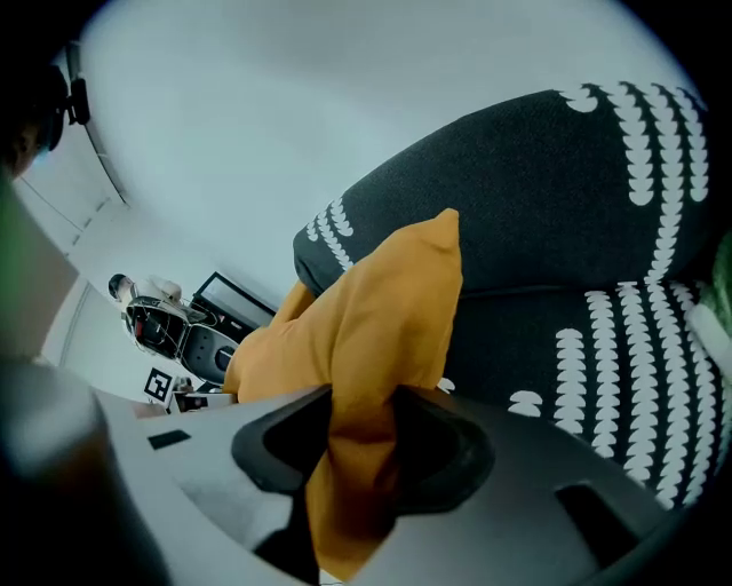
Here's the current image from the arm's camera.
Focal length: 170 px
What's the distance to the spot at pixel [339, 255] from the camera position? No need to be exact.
Around 45cm

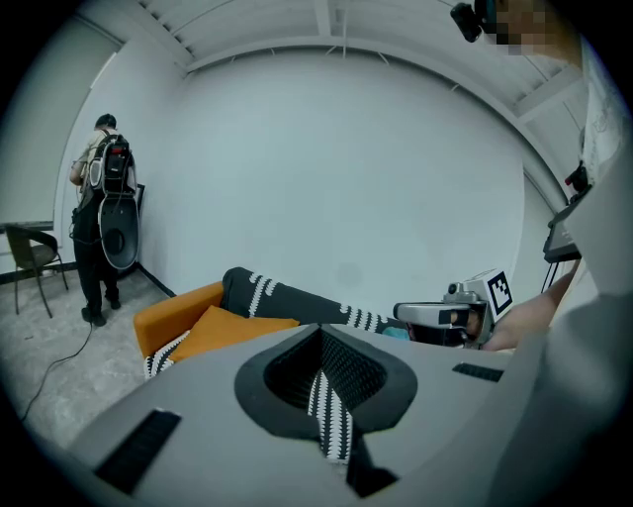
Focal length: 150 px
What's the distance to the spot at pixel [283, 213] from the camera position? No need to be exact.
Around 87cm

